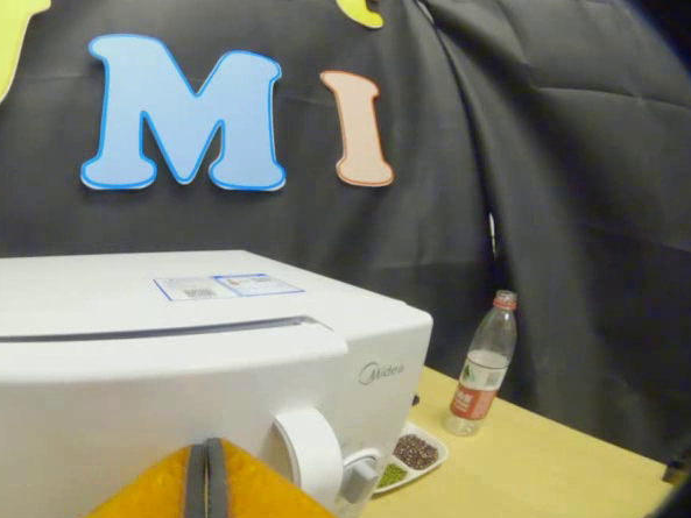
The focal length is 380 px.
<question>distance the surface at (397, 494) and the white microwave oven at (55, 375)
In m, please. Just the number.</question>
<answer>0.411</answer>
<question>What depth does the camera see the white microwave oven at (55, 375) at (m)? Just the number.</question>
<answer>0.088</answer>
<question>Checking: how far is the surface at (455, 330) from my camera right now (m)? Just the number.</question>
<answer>0.982</answer>
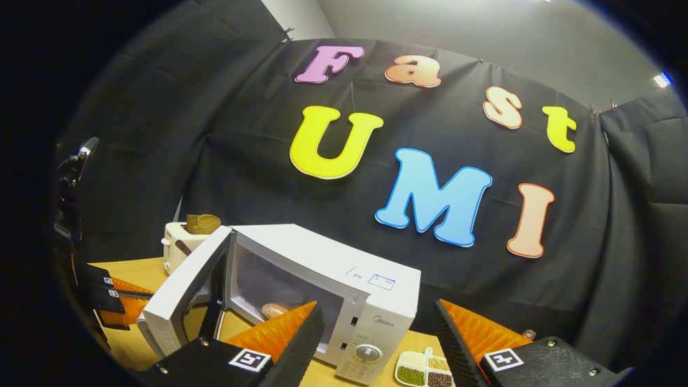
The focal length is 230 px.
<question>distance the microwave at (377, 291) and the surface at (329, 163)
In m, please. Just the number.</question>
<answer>0.551</answer>
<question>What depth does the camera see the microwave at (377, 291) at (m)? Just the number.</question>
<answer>0.293</answer>
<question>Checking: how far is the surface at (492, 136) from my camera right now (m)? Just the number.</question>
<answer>0.623</answer>
